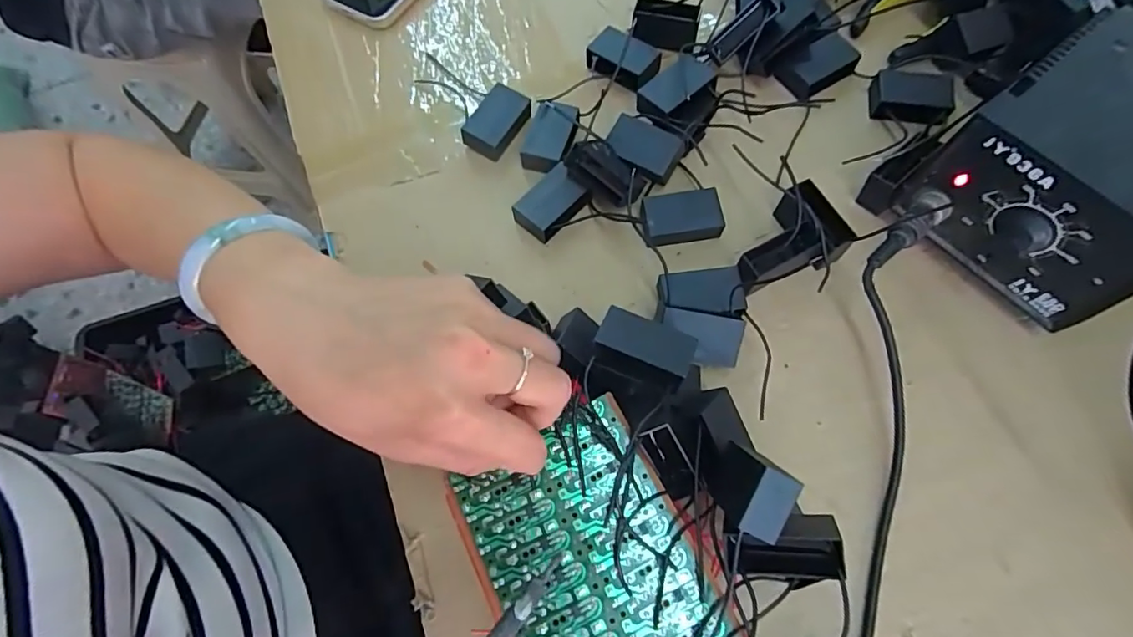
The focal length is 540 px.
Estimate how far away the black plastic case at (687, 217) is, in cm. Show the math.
Edges: (640, 223), (722, 210)
Actual size ≈ 5.4 cm
Size in the image = √((722 - 640)² + (223 - 210)²) = 83 px
Distance from the camera = focal length · actual size / size in the image = 540 · 5.4 / 83 = 35.1 cm
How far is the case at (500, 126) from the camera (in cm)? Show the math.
Edges: (517, 91), (474, 150)
Actual size ≈ 5.1 cm
Size in the image = √((517 - 474)² + (150 - 91)²) = 73 px
Distance from the camera = focal length · actual size / size in the image = 540 · 5.1 / 73 = 37.7 cm
